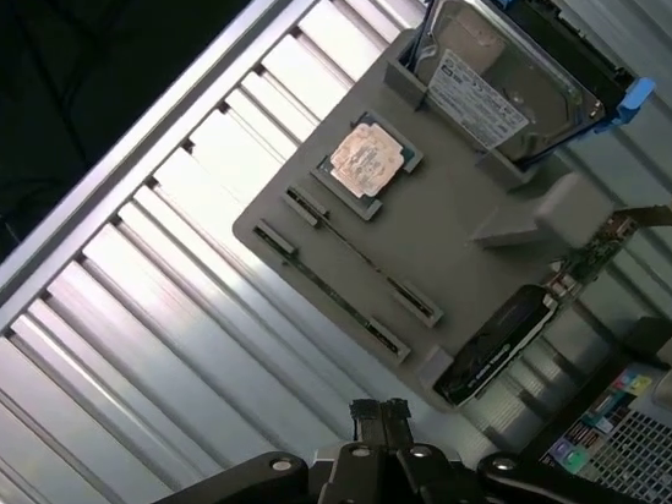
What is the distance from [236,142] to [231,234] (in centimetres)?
7.0

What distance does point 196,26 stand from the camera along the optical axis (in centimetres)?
119.0

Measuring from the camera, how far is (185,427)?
1.219ft

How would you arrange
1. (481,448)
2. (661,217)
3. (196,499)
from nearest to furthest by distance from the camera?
(196,499), (661,217), (481,448)

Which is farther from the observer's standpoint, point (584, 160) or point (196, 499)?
point (584, 160)

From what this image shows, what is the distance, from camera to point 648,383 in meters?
0.316

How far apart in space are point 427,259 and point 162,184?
0.211 meters

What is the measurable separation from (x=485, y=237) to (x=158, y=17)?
3.786 feet

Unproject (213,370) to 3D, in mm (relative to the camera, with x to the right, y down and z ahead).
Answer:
(-94, 91, 372)

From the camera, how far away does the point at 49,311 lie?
1.237ft

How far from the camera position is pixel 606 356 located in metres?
0.363

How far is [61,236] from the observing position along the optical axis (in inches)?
14.86

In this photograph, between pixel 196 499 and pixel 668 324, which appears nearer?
pixel 196 499

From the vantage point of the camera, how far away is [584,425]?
0.337 m

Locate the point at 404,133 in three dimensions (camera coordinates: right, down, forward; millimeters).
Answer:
(52, -88, 362)

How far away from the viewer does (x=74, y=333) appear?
37.6 centimetres

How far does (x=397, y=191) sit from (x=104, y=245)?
0.746 ft

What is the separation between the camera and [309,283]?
0.362 metres

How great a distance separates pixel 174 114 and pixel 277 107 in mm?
79

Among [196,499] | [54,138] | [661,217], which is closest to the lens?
[196,499]

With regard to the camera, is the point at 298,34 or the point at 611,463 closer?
the point at 611,463

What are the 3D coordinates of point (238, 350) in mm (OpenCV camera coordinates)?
(-75, 76, 371)

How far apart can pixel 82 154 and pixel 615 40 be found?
1162 mm
